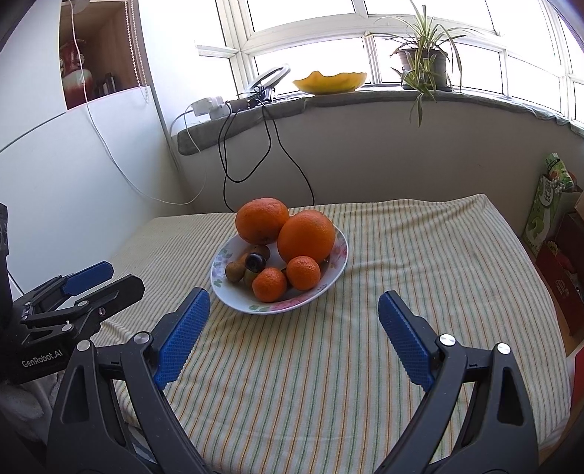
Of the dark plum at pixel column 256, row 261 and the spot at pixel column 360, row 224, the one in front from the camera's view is the dark plum at pixel column 256, row 261.
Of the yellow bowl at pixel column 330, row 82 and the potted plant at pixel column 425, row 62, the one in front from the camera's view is the potted plant.
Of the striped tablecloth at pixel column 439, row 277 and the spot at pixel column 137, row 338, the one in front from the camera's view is the spot at pixel column 137, row 338.
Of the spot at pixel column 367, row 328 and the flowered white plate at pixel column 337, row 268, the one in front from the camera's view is the spot at pixel column 367, row 328.
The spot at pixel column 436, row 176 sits 48.1 centimeters from the camera.
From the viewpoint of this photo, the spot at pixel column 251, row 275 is 26.0 centimeters away.
